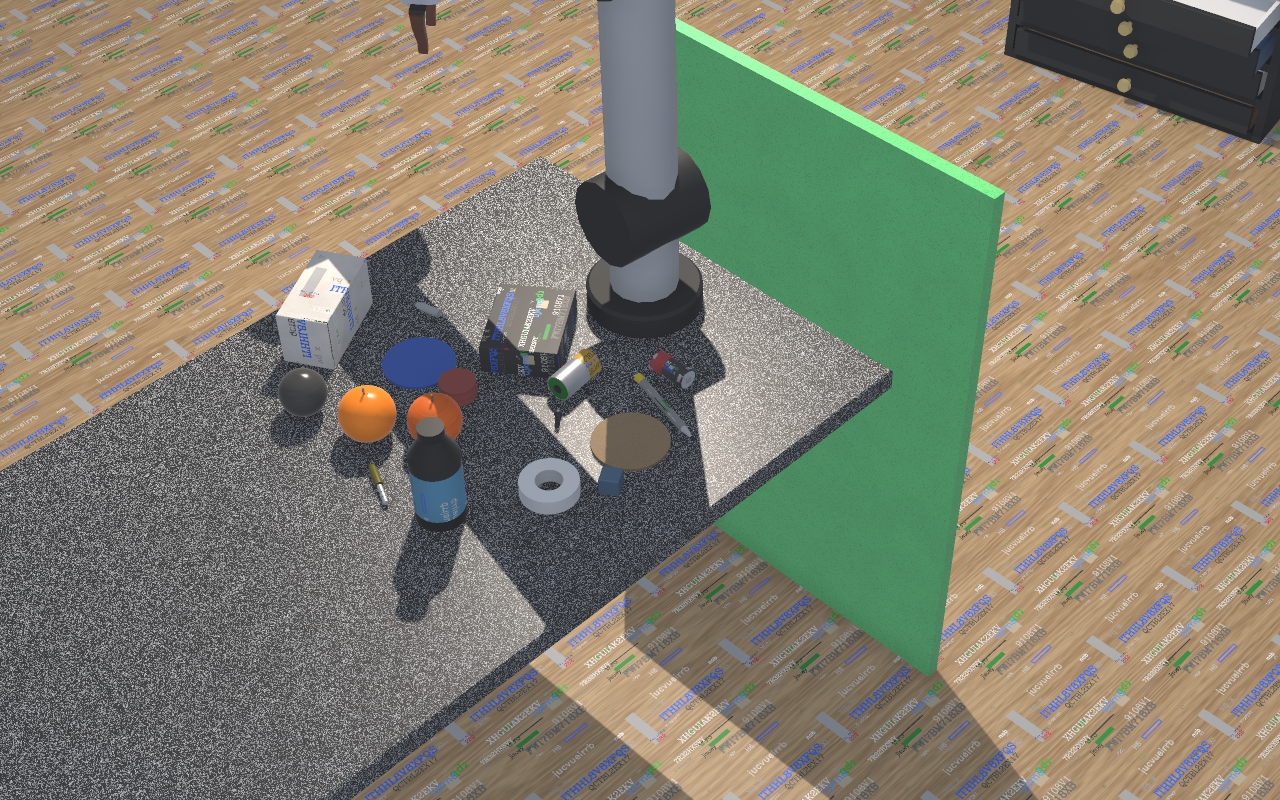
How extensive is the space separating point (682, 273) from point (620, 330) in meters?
0.111

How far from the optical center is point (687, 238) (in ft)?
8.801

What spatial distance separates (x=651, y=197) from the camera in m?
2.181

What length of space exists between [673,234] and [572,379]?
208mm

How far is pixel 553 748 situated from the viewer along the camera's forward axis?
2722mm

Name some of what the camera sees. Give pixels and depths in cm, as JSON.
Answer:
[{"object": "pen", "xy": [662, 404], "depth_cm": 219.4}, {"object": "coaster", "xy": [630, 441], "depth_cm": 216.0}]

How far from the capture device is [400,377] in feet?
7.363

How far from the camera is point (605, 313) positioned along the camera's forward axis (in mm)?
2283

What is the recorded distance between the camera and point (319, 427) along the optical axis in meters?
2.191

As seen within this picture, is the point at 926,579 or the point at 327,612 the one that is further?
the point at 926,579

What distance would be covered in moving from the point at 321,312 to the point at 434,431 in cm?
31.3

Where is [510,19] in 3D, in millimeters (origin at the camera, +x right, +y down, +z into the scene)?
(-282, -828, 4121)

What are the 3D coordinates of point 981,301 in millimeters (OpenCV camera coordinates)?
(415, -120, 2301)

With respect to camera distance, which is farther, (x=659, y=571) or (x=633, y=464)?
(x=659, y=571)

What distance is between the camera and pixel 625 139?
6.982ft

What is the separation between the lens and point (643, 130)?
2116 millimetres

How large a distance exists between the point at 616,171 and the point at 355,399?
394 mm
